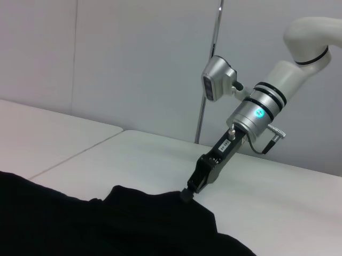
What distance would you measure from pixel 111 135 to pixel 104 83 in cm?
16.0

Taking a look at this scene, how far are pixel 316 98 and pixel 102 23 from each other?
0.549 meters

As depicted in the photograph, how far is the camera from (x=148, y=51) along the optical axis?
82.3cm

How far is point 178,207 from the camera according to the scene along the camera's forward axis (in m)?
0.478

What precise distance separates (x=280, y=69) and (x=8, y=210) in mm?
435

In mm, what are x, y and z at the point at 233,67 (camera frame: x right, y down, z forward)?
(159, -151, 787)

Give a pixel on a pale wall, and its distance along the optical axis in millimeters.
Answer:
(133,64), 841 millimeters

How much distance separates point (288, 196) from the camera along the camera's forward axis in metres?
0.611

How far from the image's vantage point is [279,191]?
62.8cm

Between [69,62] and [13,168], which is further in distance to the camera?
[69,62]

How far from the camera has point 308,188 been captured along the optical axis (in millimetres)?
659

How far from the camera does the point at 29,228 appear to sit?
0.389m

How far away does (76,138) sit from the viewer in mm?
747

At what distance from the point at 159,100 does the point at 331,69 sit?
0.408 metres

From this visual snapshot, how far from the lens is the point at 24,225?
0.395 meters

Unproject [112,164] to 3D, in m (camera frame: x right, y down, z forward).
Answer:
(-0.106, 0.068, 0.635)

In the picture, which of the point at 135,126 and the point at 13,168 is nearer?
the point at 13,168

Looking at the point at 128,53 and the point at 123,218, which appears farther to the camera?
the point at 128,53
